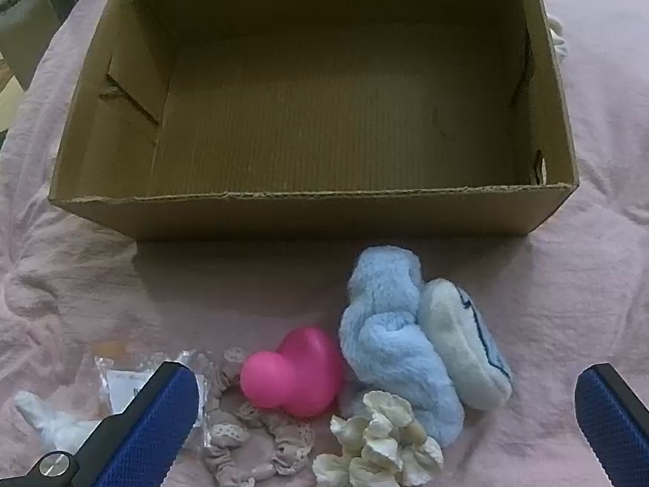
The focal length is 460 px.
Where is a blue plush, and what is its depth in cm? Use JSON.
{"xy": [390, 352], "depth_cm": 18.4}
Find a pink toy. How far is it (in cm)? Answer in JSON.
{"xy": [299, 378], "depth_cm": 20.7}
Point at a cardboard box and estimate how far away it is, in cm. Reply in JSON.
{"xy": [364, 77], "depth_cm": 32.6}
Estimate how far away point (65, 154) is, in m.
0.219
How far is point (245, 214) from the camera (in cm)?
22.7
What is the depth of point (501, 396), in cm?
18.8
